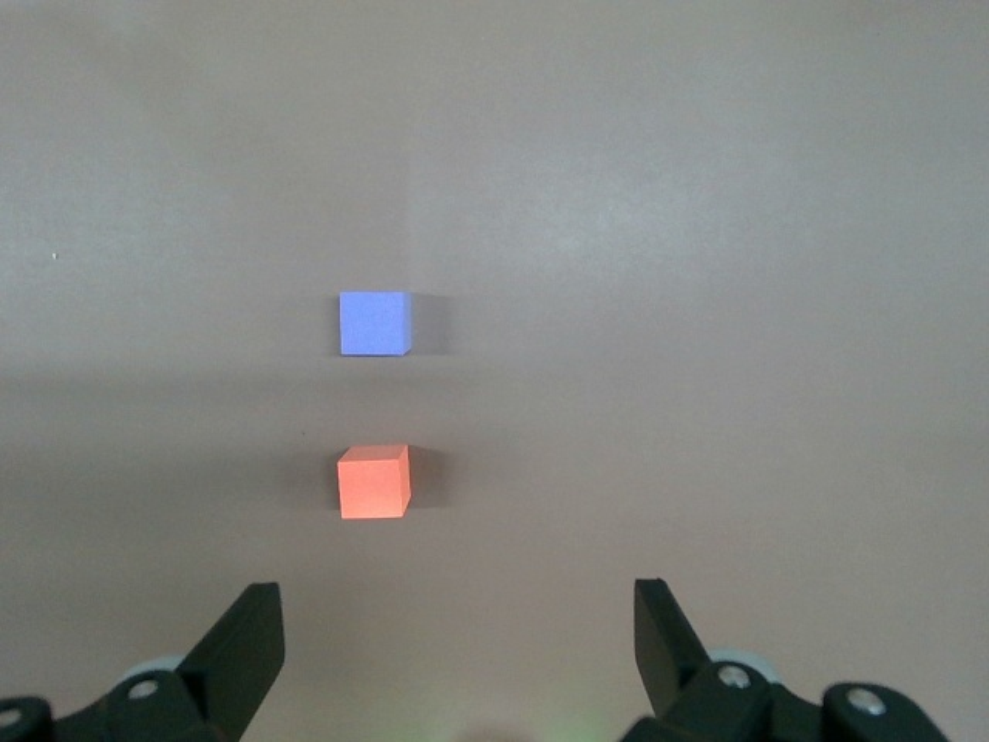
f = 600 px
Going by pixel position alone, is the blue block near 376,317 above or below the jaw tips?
In the photo, the blue block near 376,317 is above the jaw tips.
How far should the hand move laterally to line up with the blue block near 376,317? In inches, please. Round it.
Around 4in left.
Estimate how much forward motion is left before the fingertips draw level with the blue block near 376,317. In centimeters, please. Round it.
About 42cm.
